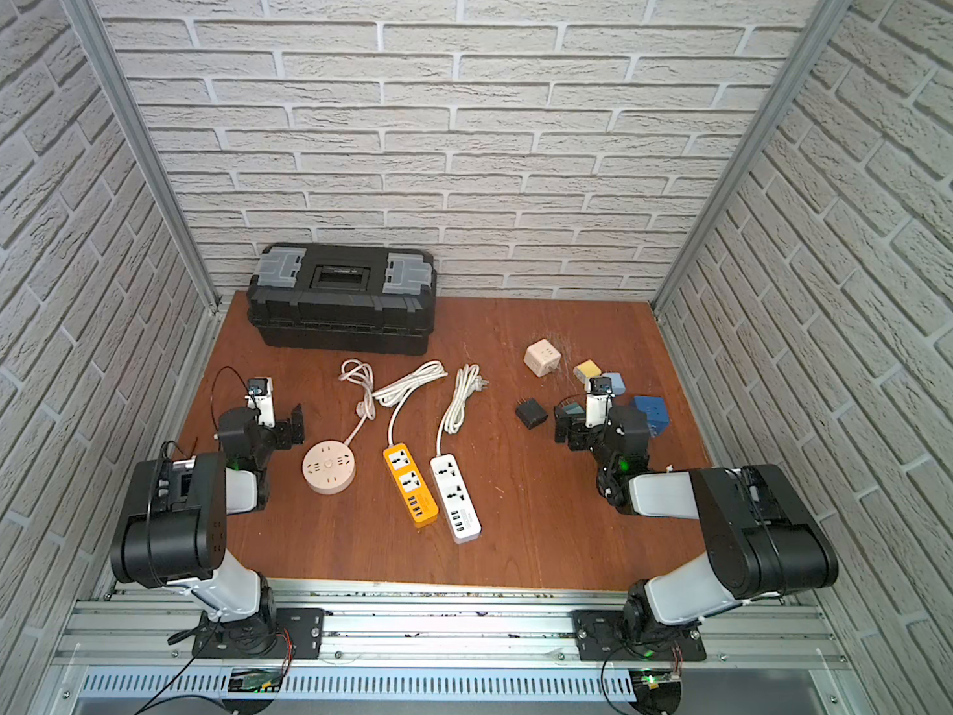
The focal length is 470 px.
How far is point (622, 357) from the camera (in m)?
1.125
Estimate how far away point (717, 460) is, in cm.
100.8
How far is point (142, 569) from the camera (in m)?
0.453
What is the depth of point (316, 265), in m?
1.058
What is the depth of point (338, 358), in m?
1.113
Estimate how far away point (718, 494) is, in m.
0.496
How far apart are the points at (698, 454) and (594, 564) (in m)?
0.342
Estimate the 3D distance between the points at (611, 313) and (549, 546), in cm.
64.2
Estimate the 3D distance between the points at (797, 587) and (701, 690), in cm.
40.3
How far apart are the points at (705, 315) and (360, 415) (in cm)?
82.5
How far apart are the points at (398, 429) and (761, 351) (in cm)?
72.8
